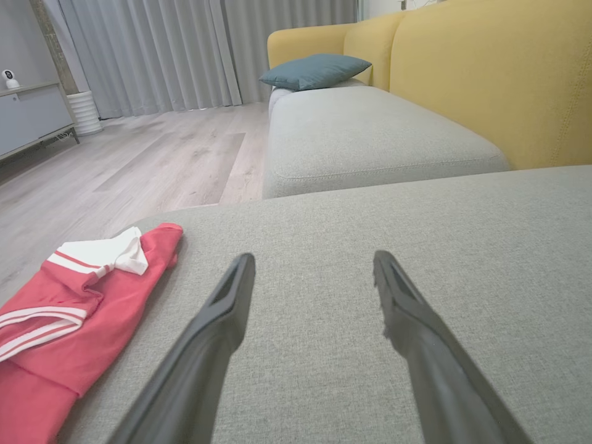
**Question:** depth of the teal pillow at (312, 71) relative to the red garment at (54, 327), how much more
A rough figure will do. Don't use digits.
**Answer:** One hundred forty centimetres.

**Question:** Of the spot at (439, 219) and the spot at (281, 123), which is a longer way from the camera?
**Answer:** The spot at (281, 123).

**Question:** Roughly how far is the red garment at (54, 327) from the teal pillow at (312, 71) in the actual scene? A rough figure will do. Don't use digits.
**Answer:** One hundred sixty-eight centimetres.

